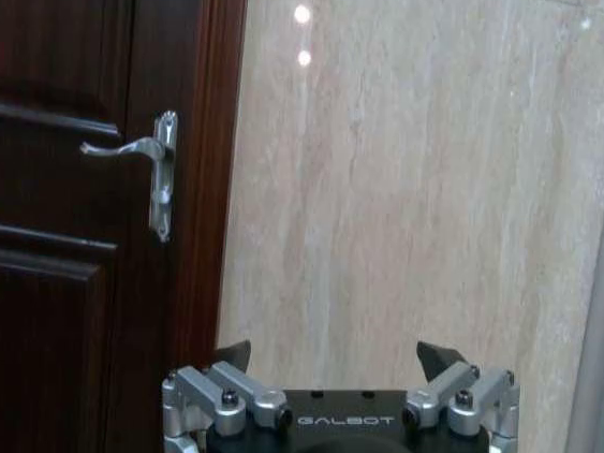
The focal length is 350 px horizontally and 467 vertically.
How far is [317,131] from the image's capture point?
45.3 cm

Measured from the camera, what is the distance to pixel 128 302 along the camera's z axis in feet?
1.859

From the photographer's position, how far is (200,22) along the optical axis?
1.421 feet

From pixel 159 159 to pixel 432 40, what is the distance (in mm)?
400

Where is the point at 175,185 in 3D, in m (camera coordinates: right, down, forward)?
(-0.194, -0.048, 0.541)

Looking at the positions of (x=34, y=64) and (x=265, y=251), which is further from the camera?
(x=34, y=64)

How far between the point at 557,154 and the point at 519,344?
0.204 m

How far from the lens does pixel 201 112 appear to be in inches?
17.09

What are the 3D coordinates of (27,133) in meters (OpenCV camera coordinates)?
(-0.423, -0.107, 0.551)

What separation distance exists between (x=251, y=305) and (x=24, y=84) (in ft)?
1.437

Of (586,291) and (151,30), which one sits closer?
(586,291)

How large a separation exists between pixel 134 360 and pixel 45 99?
1.093 feet

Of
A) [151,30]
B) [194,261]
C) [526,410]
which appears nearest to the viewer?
[194,261]

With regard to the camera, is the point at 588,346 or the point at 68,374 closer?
the point at 588,346

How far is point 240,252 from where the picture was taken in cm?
46.1

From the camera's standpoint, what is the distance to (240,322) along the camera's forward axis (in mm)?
467

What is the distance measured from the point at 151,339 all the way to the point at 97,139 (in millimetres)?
252

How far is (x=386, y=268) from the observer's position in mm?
465

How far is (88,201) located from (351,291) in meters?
0.424

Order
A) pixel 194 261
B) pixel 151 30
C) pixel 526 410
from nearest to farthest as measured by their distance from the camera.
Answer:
pixel 194 261 → pixel 526 410 → pixel 151 30

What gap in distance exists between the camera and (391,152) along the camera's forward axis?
17.93 inches

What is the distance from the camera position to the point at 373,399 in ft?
0.442

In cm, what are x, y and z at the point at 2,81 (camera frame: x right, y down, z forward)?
(-45.4, -16.5, 54.7)
